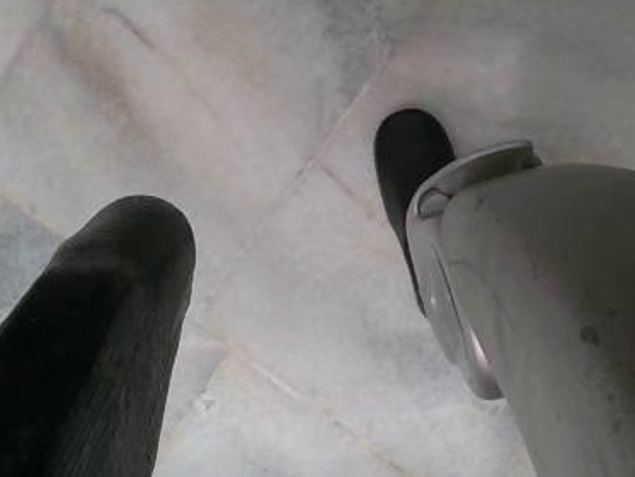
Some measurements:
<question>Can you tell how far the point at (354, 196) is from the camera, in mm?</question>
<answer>592</answer>
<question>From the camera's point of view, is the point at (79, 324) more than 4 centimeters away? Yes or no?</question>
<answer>yes</answer>
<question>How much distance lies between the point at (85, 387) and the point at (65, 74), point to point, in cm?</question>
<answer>58.8</answer>
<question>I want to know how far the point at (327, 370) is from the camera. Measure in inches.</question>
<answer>24.7</answer>
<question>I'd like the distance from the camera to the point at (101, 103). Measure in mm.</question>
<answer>600</answer>
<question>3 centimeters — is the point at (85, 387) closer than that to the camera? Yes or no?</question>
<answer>no</answer>
